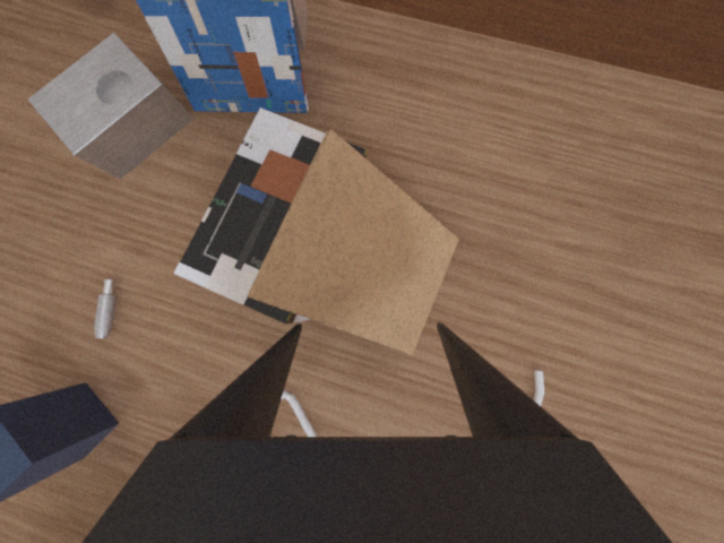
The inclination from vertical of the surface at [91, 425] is 0 deg.
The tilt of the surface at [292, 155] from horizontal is 0 deg.
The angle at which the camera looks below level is 82 deg.
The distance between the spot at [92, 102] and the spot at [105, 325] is 15 cm.
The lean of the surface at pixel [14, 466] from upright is 90 deg.
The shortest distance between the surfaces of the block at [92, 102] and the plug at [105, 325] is 8 cm.
